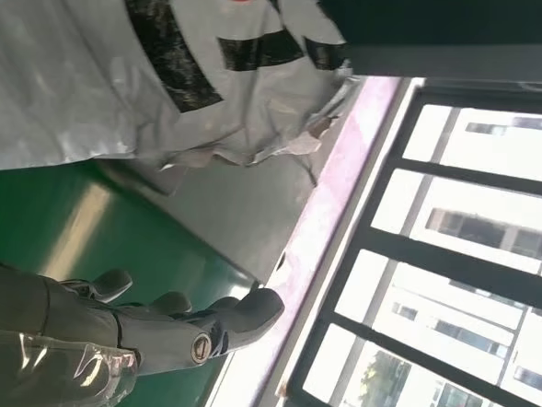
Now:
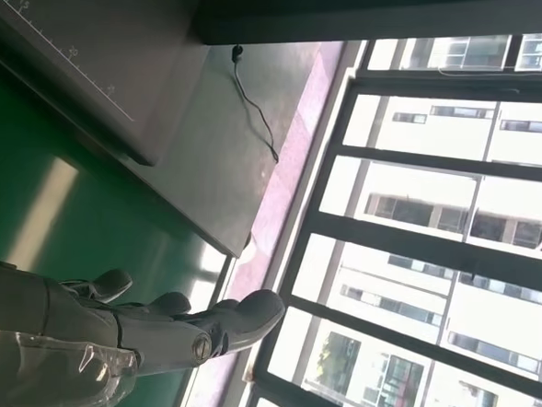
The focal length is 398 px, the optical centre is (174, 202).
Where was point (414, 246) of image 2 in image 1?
[479, 274]
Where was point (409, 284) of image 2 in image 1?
[470, 313]
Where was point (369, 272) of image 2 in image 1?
[425, 295]
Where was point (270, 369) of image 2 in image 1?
[305, 387]
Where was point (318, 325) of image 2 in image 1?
[362, 347]
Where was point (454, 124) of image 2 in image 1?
[538, 139]
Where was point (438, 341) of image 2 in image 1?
[501, 377]
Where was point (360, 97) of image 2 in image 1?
[427, 107]
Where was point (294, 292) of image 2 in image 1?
[338, 309]
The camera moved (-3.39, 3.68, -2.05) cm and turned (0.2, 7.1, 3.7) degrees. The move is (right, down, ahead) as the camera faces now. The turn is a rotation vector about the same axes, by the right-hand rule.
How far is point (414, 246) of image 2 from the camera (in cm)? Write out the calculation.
Same point in image 1: (479, 274)
Lens distortion: small
Without the rotation = (479, 274) rotated by (-0.2, -7.1, -3.7) degrees = (411, 253)
Shift in y = 253 - 246 = 7 px, too small to triangulate
Estimated depth ≈ 268.5 cm
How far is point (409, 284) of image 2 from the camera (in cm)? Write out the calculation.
Same point in image 1: (470, 313)
Lens distortion: small
Without the rotation = (470, 313) rotated by (-0.2, -7.1, -3.7) degrees = (406, 289)
Shift in y = 289 - 284 = 5 px, too small to triangulate
Estimated depth ≈ 262.7 cm
